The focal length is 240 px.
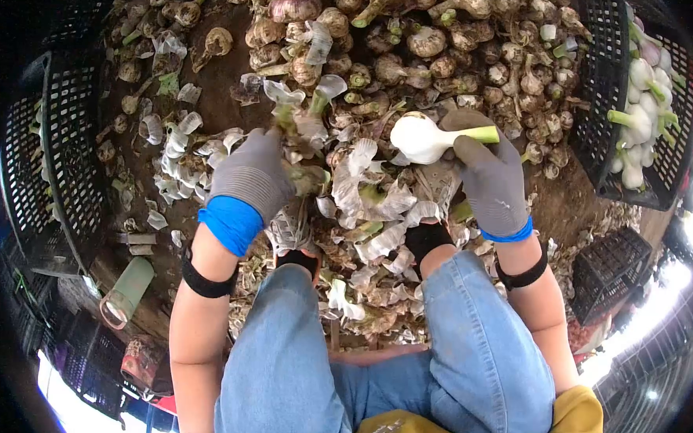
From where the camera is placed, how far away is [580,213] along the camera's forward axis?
0.523m

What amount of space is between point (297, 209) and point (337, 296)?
22.8 centimetres

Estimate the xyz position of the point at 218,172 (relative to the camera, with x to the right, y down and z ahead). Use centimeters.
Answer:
(-13.0, -4.3, 21.6)

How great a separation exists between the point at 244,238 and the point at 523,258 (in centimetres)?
28.9

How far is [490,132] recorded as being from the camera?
0.177 meters

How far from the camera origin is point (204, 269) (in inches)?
7.36

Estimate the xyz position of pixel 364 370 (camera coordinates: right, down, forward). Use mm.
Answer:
(32, 311, 412)

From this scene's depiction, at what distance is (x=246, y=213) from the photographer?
0.191 m

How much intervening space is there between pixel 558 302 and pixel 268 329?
35.8 cm

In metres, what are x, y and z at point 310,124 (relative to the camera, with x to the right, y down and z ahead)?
(-0.051, -0.129, 0.317)

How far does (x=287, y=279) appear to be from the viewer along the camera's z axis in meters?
0.276

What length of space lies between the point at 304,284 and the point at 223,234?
13.7cm

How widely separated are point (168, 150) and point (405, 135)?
0.367 m

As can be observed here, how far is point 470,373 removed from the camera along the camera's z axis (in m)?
0.175

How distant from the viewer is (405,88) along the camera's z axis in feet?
1.140

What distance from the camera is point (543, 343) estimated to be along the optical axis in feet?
0.672

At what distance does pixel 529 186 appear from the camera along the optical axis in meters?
0.471
